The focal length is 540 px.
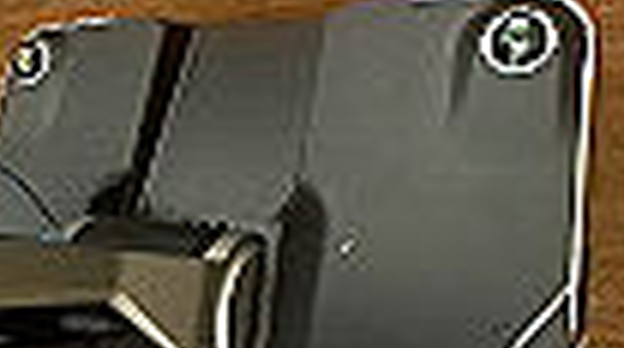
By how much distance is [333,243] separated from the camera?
1.502 ft

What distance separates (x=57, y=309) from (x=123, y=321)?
45 millimetres

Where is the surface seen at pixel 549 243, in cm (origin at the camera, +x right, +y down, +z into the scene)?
(17.9, 5.3, 41.2)

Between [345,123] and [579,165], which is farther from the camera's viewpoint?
[345,123]

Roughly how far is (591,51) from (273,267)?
30.4cm

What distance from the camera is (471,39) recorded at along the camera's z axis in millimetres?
474

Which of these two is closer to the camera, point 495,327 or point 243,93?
point 495,327

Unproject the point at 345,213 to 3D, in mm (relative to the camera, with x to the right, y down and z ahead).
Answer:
(28, 34, 464)

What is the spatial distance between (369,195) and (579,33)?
0.687 feet

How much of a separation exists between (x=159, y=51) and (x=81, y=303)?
0.335m

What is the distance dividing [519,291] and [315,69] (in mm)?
296

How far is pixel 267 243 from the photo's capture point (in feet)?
1.446

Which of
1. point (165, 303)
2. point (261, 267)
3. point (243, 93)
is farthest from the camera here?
point (243, 93)

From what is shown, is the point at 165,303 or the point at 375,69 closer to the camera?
the point at 165,303

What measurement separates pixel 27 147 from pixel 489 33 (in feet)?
1.684

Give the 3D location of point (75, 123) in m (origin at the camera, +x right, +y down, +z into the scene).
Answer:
(-0.267, -0.057, 0.611)

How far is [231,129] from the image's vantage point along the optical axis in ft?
1.885

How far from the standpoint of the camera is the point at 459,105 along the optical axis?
46.3cm

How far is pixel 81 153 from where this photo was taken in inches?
23.32

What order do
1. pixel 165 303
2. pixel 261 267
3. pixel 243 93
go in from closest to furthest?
pixel 165 303 → pixel 261 267 → pixel 243 93

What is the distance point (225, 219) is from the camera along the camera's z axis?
533mm

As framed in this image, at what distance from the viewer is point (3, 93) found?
66.2 cm

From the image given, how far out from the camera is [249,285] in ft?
1.391
